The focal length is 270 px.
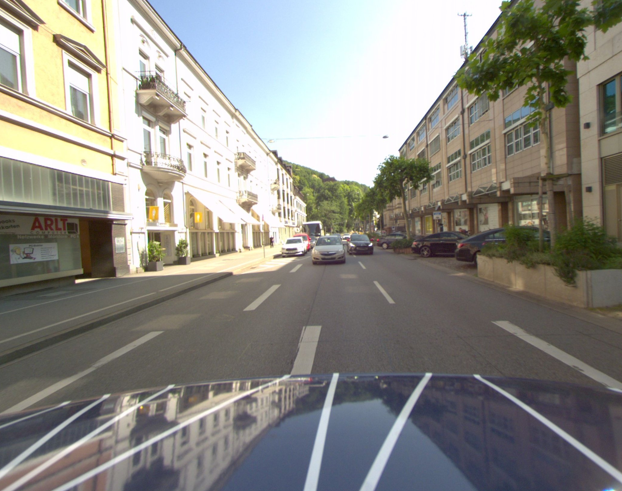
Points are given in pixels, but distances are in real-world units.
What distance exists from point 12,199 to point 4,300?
3442 mm

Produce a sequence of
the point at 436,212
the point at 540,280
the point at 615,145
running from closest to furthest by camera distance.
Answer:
the point at 540,280 → the point at 615,145 → the point at 436,212

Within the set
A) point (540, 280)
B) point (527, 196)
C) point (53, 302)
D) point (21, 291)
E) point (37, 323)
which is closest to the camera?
point (540, 280)

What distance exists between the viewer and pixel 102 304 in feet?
27.1

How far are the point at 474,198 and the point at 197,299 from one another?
65.5ft

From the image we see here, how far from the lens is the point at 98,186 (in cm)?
1271

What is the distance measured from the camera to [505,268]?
22.3ft

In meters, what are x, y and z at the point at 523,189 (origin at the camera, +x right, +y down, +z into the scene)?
(11.92, -3.10, 14.15)

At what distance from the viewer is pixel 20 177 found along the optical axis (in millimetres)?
9735

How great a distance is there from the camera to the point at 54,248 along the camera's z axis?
10.7 metres

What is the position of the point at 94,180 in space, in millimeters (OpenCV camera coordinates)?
(-8815, -2702, 12142)

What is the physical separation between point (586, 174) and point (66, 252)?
2388 cm

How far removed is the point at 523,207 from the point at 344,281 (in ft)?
59.8

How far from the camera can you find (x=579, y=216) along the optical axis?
45.5 ft

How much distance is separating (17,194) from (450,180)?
108 ft

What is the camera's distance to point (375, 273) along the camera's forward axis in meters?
11.0

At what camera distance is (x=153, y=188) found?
52.8 ft

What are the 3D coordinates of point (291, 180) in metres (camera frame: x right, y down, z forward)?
(-4.10, -14.94, 62.75)

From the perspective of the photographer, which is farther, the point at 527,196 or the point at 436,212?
the point at 436,212

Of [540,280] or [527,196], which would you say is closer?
[540,280]

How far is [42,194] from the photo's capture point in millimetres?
10673

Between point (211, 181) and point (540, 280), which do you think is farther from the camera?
point (211, 181)

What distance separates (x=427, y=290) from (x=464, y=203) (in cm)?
1690
